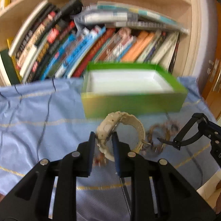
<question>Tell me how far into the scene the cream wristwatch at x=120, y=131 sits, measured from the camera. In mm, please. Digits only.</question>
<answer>229</answer>
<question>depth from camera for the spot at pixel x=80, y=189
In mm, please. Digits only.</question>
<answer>134</answer>
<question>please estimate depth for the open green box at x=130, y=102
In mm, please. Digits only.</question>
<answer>224</answer>
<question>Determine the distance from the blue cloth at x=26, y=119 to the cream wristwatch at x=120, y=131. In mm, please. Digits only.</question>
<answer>274</answer>
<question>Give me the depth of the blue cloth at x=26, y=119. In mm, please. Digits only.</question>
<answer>241</answer>
